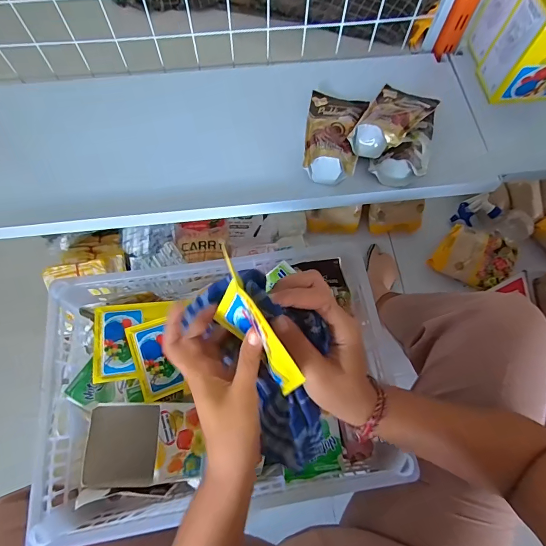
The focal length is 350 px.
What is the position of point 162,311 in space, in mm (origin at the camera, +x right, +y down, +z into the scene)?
(-153, 53, 481)

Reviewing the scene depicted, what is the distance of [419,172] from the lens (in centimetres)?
48.5

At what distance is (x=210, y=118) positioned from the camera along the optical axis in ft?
2.25

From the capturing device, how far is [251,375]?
275mm

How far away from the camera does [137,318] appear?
0.47 metres

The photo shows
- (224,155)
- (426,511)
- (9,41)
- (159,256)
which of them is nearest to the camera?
(426,511)

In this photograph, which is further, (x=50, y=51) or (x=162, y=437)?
(x=50, y=51)

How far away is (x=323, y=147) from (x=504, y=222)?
67.5 centimetres

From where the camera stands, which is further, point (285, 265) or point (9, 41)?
point (9, 41)

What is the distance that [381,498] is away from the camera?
1.508 ft

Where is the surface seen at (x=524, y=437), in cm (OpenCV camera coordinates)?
(23.9, 15.6, 32.9)

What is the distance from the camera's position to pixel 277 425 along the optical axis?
32.5 cm

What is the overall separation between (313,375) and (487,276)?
0.81m

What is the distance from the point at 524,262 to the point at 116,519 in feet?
3.33

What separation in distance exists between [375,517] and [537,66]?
0.67 meters

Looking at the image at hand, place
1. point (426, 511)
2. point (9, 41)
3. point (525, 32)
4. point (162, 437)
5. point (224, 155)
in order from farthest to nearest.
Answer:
point (224, 155) > point (9, 41) > point (525, 32) > point (426, 511) > point (162, 437)

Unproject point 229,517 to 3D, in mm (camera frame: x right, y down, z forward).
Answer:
(-33, 188, 266)

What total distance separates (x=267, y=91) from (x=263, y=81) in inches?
0.73

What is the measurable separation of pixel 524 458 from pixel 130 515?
42.5cm

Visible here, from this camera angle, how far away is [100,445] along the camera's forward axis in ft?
1.32

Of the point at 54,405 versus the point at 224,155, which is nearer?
the point at 54,405

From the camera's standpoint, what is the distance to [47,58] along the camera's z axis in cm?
57.2

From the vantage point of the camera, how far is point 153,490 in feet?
1.20
